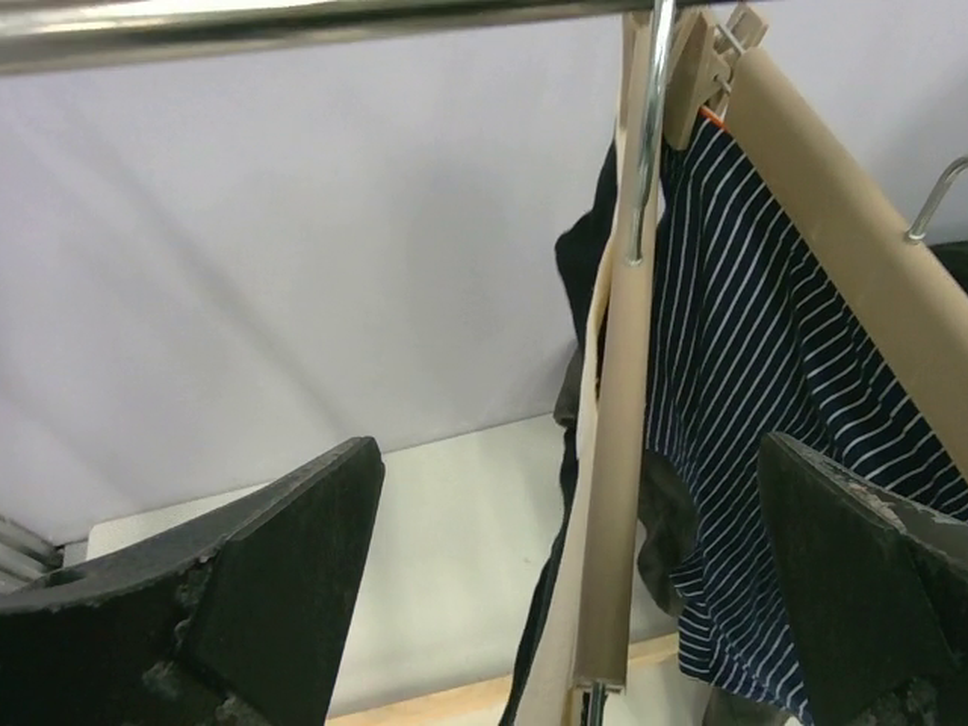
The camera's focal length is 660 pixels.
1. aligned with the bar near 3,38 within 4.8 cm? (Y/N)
N
